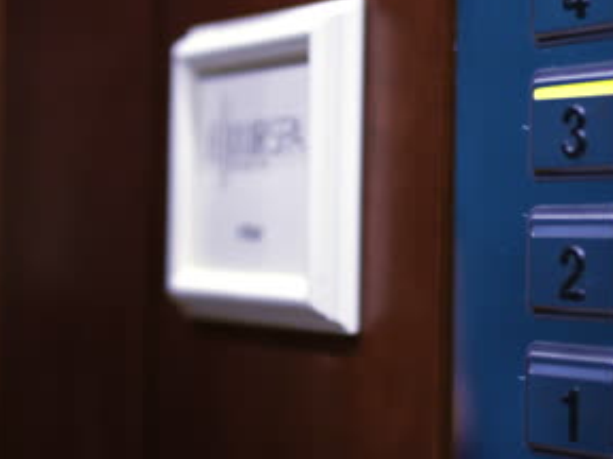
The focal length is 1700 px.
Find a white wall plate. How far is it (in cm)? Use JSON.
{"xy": [269, 171], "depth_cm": 48.0}
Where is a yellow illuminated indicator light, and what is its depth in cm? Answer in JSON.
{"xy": [582, 90], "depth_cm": 38.8}
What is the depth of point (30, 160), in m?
0.527
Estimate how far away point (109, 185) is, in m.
0.534
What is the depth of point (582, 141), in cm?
38.7
